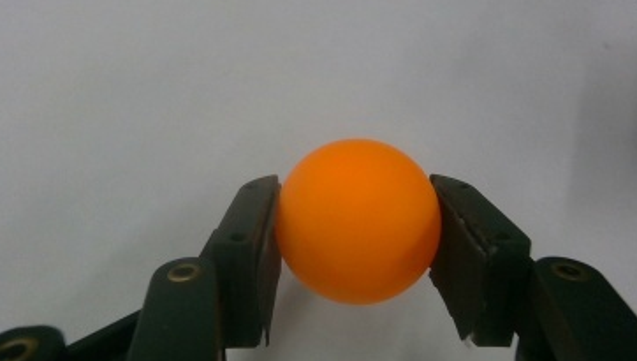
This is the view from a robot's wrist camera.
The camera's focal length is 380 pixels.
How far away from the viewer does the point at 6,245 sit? That's 12.3 centimetres.
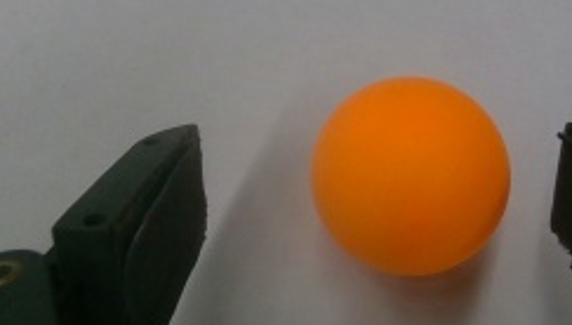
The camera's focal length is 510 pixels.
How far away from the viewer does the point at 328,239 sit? That's 12.1 centimetres.
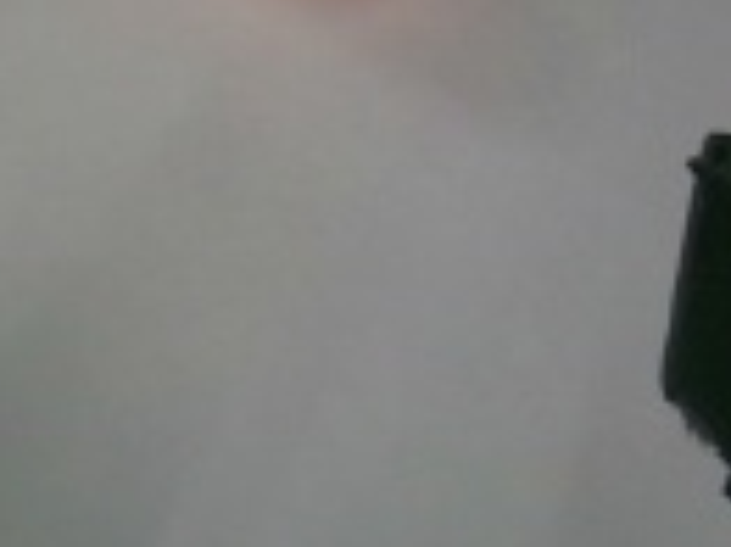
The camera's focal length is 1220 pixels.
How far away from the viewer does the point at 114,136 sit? That's 16.9 centimetres.
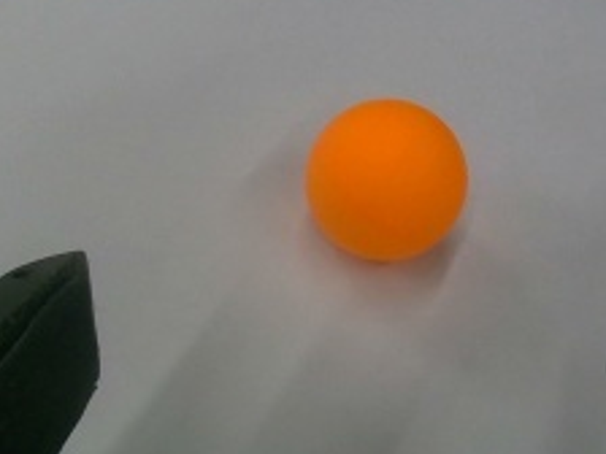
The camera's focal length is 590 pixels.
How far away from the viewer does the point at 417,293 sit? That's 15.2 centimetres.
